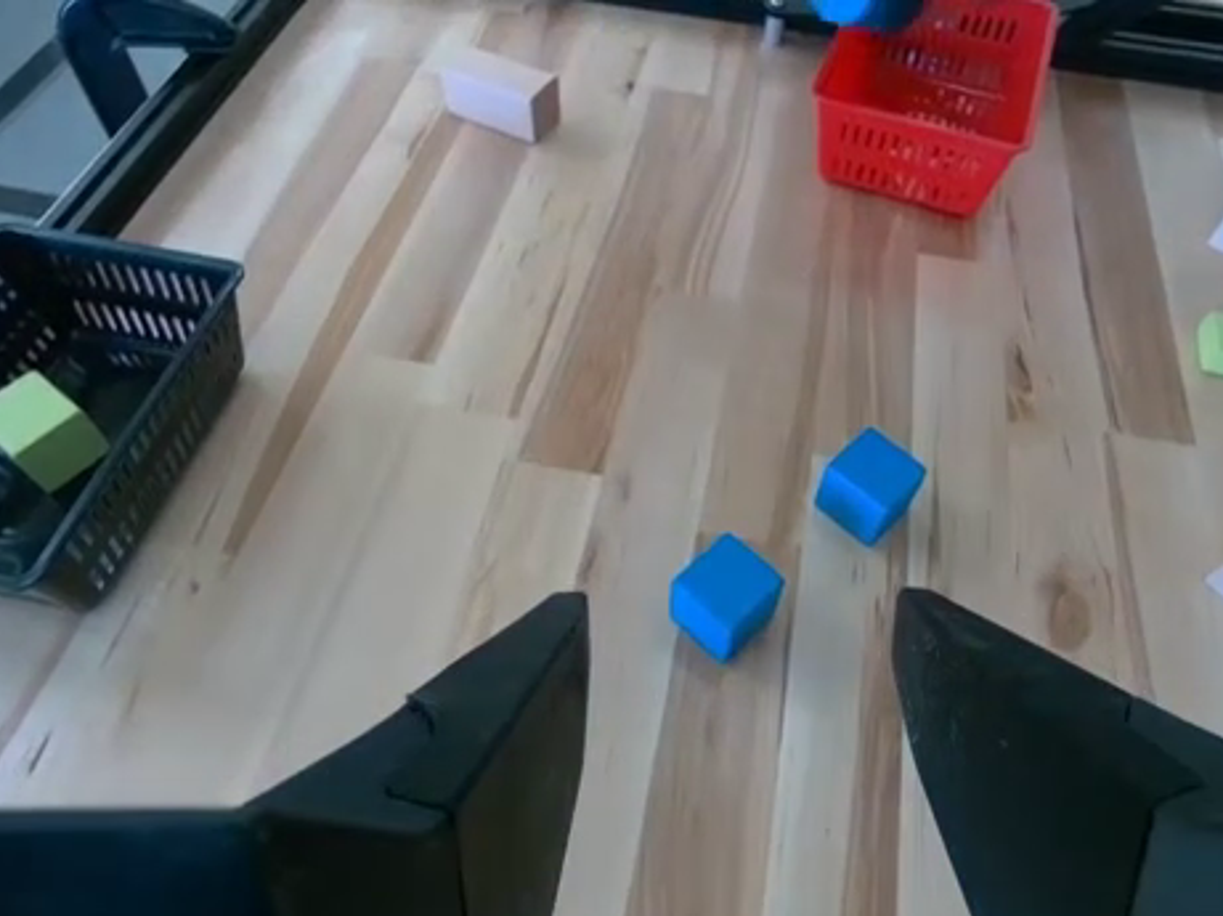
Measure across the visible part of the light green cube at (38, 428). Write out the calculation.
Actual size: about 3.1 cm
Opposite edges: (12, 457), (68, 397)
Apparent size = sqrt((68 - 12)^2 + (457 - 397)^2) = 82 px
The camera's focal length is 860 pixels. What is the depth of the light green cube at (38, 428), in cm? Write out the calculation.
Distance = focal length * actual size / apparent size = 860 * 3.1 / 82 = 32.5 cm
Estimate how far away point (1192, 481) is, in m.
0.386
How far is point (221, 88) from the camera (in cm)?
50.3
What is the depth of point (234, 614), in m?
0.329
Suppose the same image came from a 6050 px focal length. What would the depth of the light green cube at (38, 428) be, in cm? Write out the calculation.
Distance = focal length * actual size / apparent size = 6050 * 3.1 / 82 = 228.7 cm
